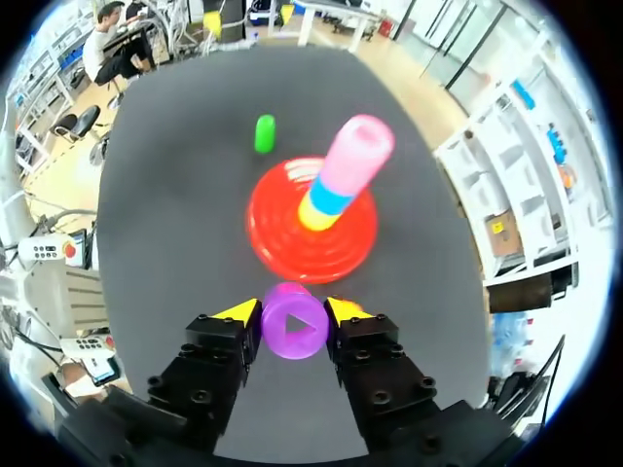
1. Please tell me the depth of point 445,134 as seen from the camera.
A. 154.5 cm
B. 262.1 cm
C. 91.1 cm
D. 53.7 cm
A
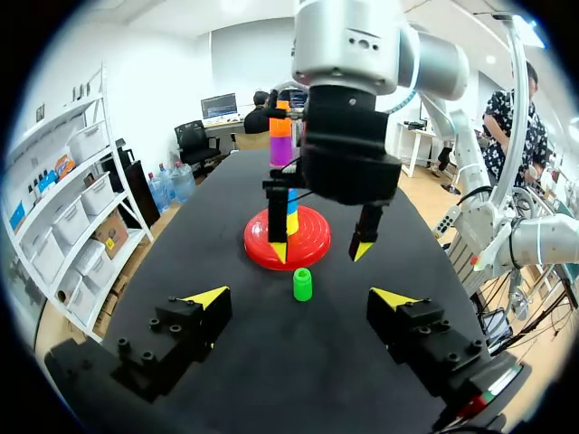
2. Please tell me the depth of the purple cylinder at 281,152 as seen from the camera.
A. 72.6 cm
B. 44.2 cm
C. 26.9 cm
C
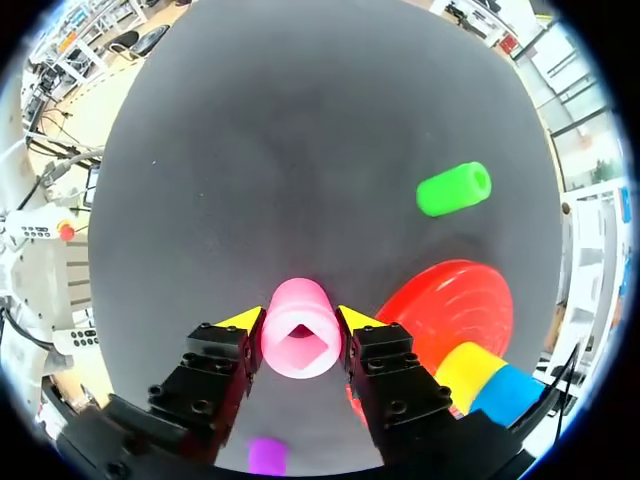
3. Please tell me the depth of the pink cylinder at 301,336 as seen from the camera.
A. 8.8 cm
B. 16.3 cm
A
